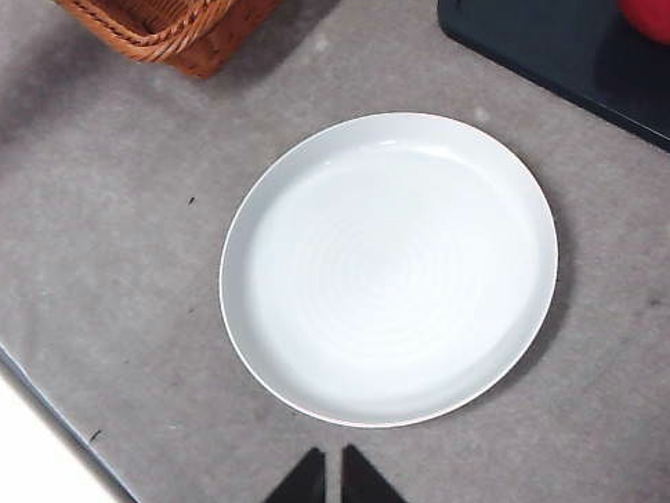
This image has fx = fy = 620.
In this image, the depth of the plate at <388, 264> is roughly 13.9 in.
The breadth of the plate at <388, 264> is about 7.3 in.
